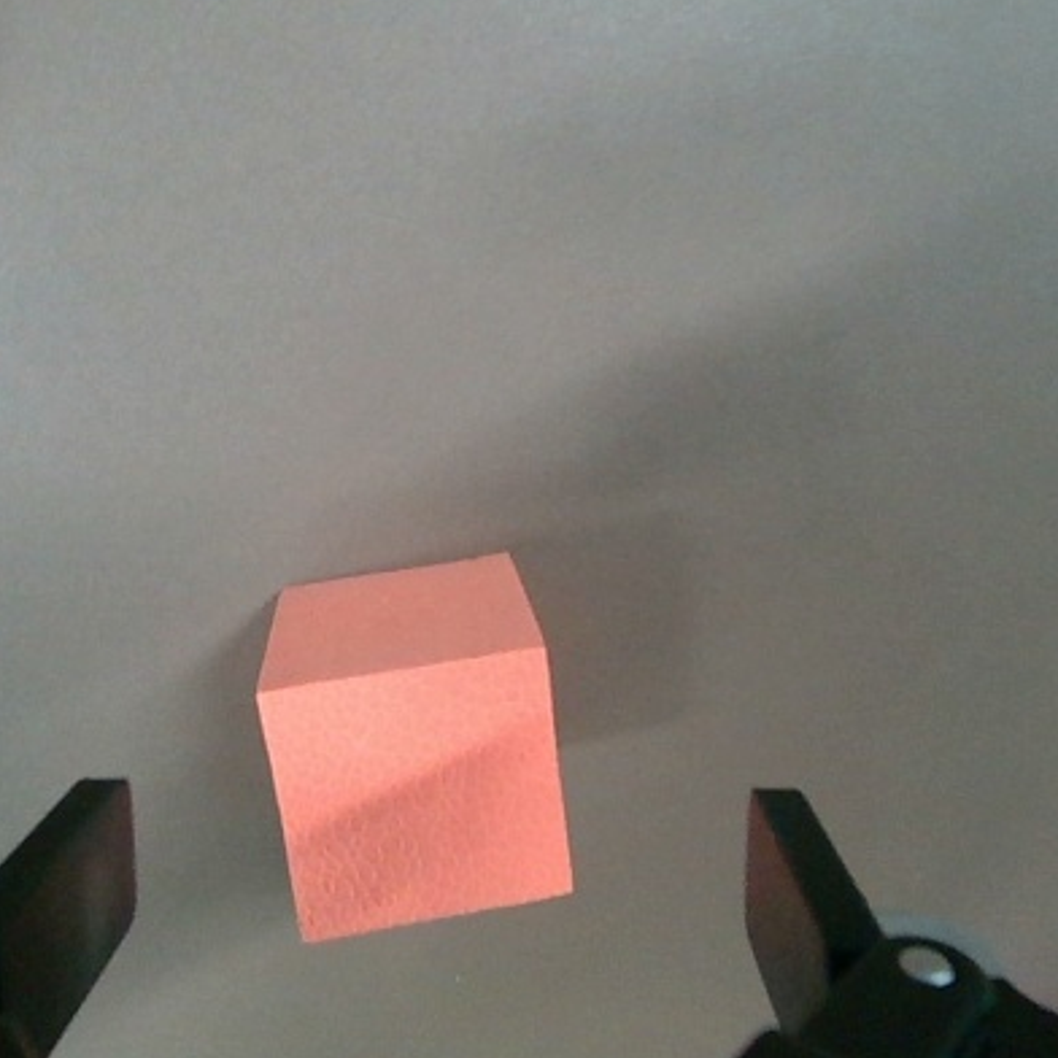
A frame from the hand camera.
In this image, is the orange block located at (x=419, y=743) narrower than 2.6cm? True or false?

False

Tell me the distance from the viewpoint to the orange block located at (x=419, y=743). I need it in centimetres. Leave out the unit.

21.5

